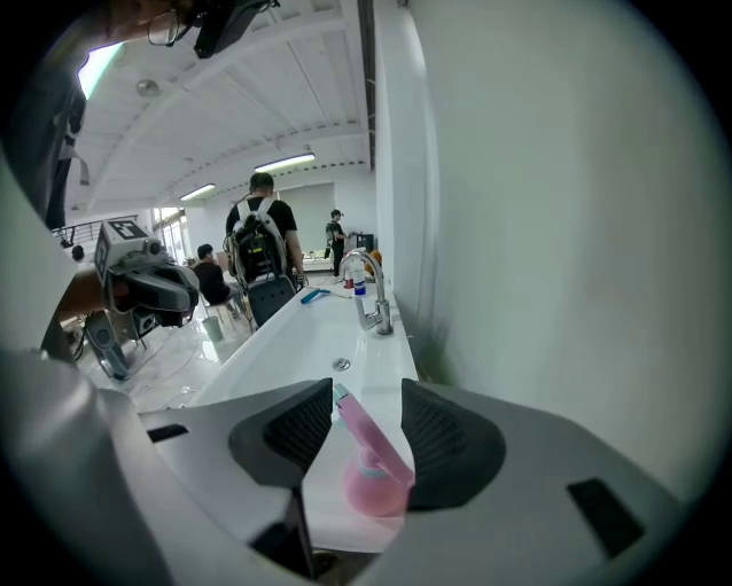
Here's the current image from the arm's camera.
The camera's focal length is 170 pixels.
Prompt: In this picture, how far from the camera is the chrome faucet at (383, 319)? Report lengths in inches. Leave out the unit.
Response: 20.7

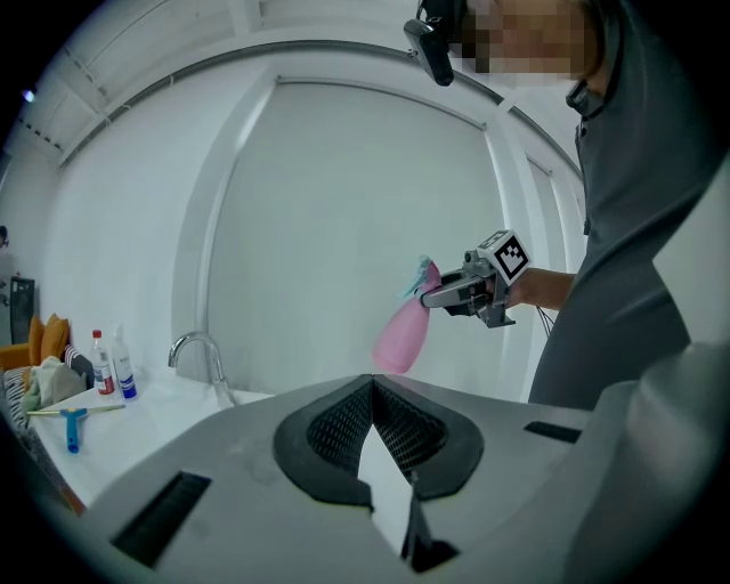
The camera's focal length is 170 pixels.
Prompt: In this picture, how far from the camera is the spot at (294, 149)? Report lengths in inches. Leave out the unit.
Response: 25.9

